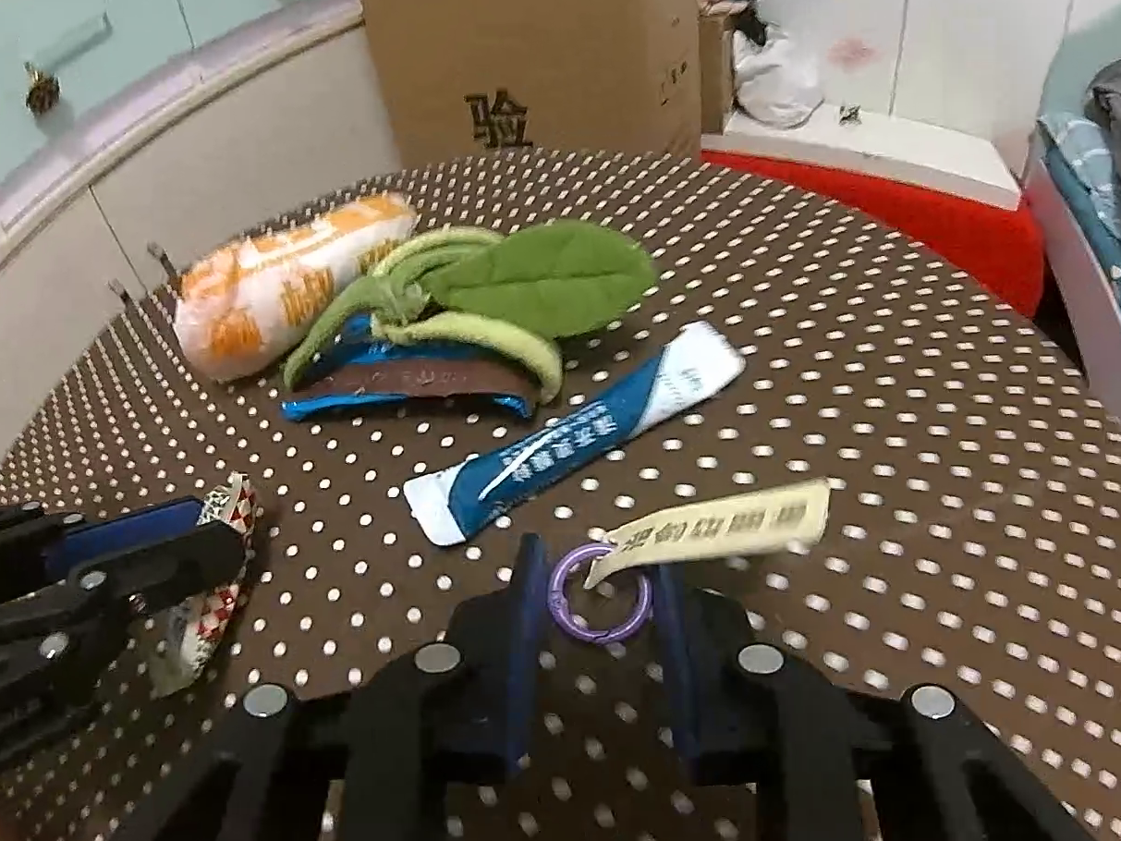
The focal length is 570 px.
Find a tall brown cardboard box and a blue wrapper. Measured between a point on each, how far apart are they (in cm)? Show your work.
Tall brown cardboard box: pixel (557, 38), depth ≈ 63.5 cm
Blue wrapper: pixel (455, 501), depth ≈ 14.9 cm
Offset across the image ≈ 51.4 cm
Depth offset = 63.5 - 14.9 = 48.6 cm
Distance = √(offset across the image² + depth offset²) = √(51.4² + 48.6²) = 70.7 cm
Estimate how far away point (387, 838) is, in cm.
4.6
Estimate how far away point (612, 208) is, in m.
0.259
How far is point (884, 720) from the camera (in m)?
0.069
